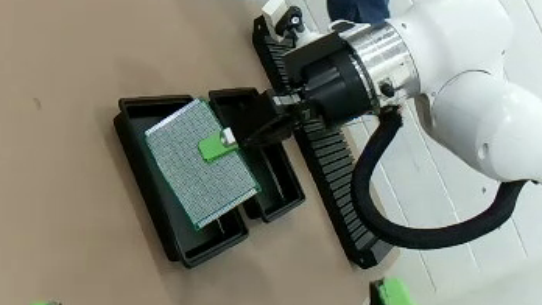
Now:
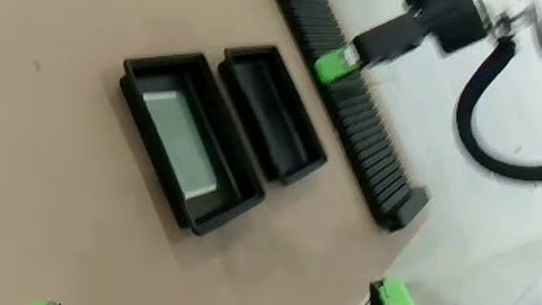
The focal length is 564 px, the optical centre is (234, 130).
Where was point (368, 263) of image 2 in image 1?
[344, 298]
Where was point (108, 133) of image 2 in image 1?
[102, 170]
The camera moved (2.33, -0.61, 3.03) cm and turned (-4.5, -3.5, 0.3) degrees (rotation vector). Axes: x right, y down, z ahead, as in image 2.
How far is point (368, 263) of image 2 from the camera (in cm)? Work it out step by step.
Match in image 1: (344, 298)
Lens distortion: too large to triangulate
Depth ≈ 82.2 cm
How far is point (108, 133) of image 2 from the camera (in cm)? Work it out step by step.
Match in image 1: (102, 170)
Lens distortion: small
With the camera's turn undone = (102, 170) rotated by (4.5, 3.5, -0.3) degrees = (138, 126)
Parallax in x = 138 − 108 = 30 px
Pixels from centre = 138 − 234 = -96 px
Depth = (focal length × move right − pixels from centre × move ahead) / parallax = (564 × 2.33 − (-96) × 3.03) / 30 = (1314.12 − (-290.88)) / 30 = 1605 / 30 = 53.5 cm
